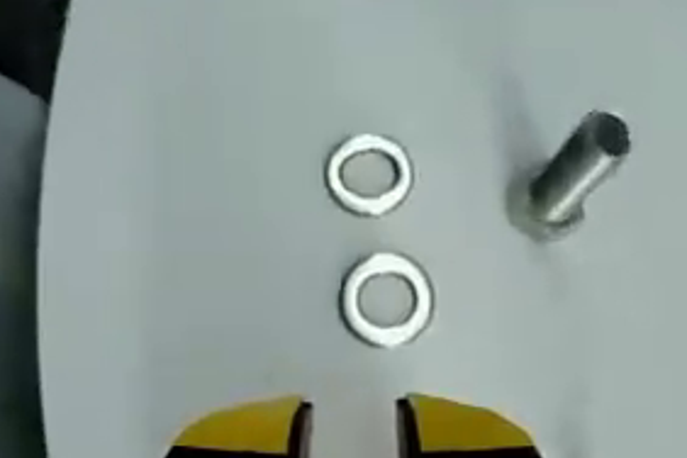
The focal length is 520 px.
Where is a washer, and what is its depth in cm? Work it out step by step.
Position in the image: (381, 264)
Opposite edges: (387, 254), (387, 347)
Apparent size = 347 - 254 = 93 px
Actual size ≈ 3.6 cm
Depth = focal length * actual size / apparent size = 520 * 3.6 / 93 = 20.1 cm
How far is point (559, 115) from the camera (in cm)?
22.3
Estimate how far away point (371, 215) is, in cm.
20.6
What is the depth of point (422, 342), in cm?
18.5
